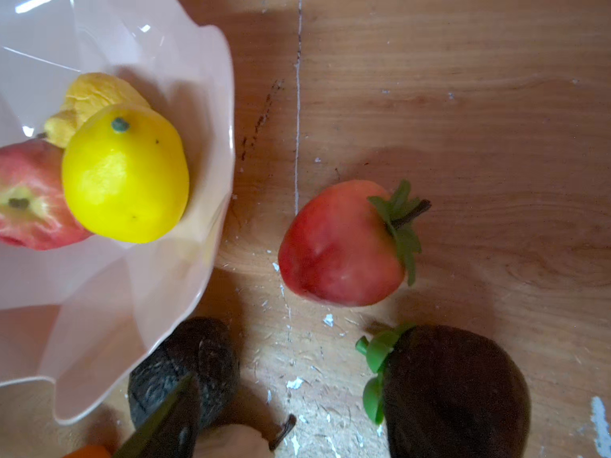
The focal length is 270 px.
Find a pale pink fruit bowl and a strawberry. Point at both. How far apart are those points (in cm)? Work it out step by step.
Pale pink fruit bowl: at (93, 315), depth ≈ 18.7 cm
Strawberry: at (342, 243), depth ≈ 12.2 cm
Gap across the image ≈ 17.0 cm
Depth gap = 18.7 - 12.2 = 6.5 cm
Distance = sqrt(gap across the image^2 + depth gap^2) = sqrt(17.0^2 + 6.5^2) = 18.2 cm
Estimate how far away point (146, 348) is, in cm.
14.1
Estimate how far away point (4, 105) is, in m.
0.219
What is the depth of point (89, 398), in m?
0.134
